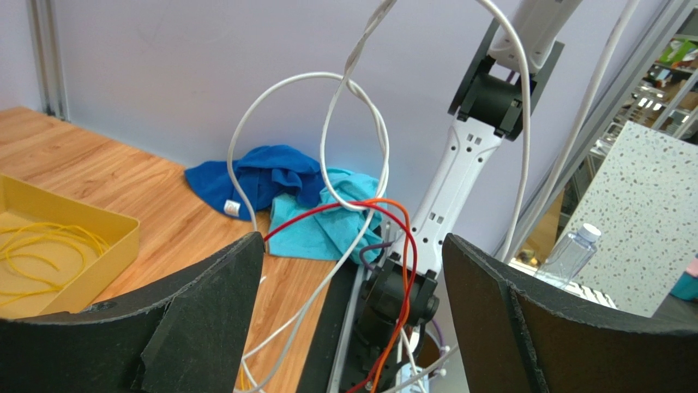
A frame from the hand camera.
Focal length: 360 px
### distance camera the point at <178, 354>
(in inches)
approximately 3.1 inches

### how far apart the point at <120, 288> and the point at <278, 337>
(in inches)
approximately 8.4 inches

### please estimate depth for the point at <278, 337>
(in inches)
approximately 18.4 inches

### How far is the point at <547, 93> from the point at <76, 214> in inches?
approximately 29.4 inches

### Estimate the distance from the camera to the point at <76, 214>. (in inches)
approximately 18.9 inches

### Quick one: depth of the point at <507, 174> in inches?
approximately 26.7 inches

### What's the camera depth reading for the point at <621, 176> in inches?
approximately 76.8 inches

